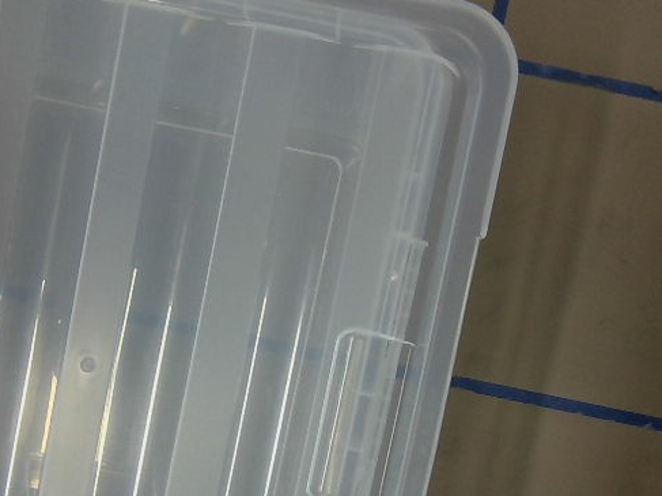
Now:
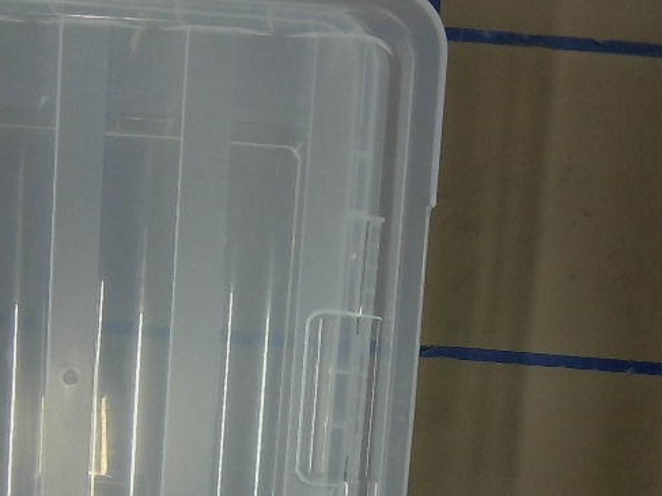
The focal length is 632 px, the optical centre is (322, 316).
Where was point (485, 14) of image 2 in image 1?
[548, 52]
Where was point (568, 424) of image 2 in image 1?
[581, 472]
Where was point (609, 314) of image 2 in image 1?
[635, 366]
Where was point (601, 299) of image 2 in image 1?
[628, 350]
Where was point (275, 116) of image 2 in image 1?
[327, 126]
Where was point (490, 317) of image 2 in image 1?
[515, 354]
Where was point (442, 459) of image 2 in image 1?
[449, 492]
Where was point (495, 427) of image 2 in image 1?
[506, 466]
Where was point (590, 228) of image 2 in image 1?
[626, 278]
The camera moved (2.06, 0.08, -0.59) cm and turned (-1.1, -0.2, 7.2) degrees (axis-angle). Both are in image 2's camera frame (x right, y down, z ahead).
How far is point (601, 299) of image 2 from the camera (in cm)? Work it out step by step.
In image 1: (628, 350)
Lens distortion: small
With the camera's turn undone = (628, 350) rotated by (1.1, 0.2, -7.2) degrees = (632, 299)
Disparity in x = 632 - 601 = 31 px
Pixels from centre = 632 - 322 = 310 px
Depth = (focal length · move right - pixels from centre · move ahead) / disparity = (632 · 2.06 - 310 · (-0.59)) / 31 = (1301.92 - (-182.9)) / 31 = 1484.82 / 31 = 47.9 cm
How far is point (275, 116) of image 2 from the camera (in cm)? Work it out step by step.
In image 1: (327, 126)
Lens distortion: small
With the camera's turn undone = (327, 126) rotated by (1.1, 0.2, -7.2) degrees = (304, 113)
Disparity in x = 304 - 275 = 29 px
Pixels from centre = 304 - 322 = -18 px
Depth = (focal length · move right - pixels from centre · move ahead) / disparity = (632 · 2.06 - (-18) · (-0.59)) / 29 = (1301.92 - 10.62) / 29 = 1291.3 / 29 = 44.5 cm
